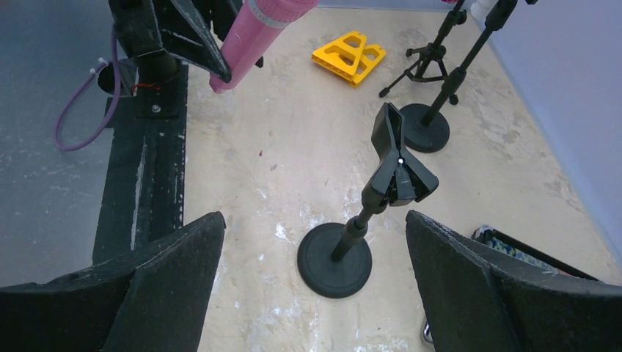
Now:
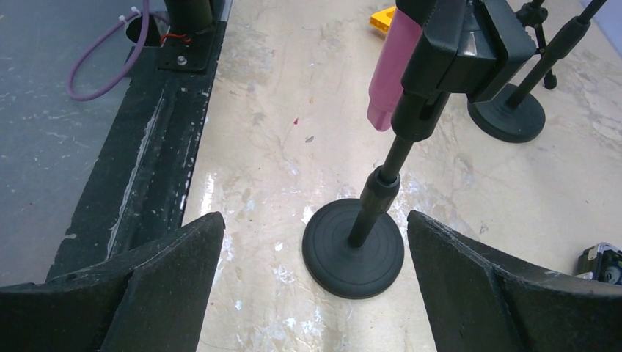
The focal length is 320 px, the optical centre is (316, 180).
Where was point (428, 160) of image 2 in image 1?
[365, 174]
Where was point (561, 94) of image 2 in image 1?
[462, 108]
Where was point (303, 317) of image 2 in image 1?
[286, 306]
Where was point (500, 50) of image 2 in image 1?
moved
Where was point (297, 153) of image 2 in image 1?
[265, 181]
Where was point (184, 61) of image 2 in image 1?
[158, 109]
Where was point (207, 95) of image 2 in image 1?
[183, 137]
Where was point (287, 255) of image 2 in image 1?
[268, 263]
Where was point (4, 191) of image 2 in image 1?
[27, 243]
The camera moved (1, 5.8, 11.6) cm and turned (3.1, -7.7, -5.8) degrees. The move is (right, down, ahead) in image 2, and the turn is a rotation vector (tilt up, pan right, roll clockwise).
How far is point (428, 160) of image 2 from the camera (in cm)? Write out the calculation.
In image 1: (365, 174)
Lens distortion: small
Corrected for the turn = (365, 174) rotated by (-3.1, 7.7, 5.8) degrees = (410, 199)
Disparity in y = 199 - 160 = 39 px
Pixels from centre = 199 - 180 = 19 px
Depth = (focal length × move down - pixels from centre × move ahead) / disparity = (320 × 5.8 - 19 × 11.6) / 39 = (1856 - 220.4) / 39 = 1635.6 / 39 = 41.9 cm
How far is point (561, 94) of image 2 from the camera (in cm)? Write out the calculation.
In image 1: (462, 108)
Lens distortion: small
Corrected for the turn = (462, 108) rotated by (-3.1, 7.7, 5.8) degrees = (522, 140)
Disparity in y = 140 - 94 = 46 px
Pixels from centre = 140 - 180 = -40 px
Depth = (focal length × move down - pixels from centre × move ahead) / disparity = (320 × 5.8 - (-40) × 11.6) / 46 = (1856 - (-464)) / 46 = 2320 / 46 = 50.4 cm
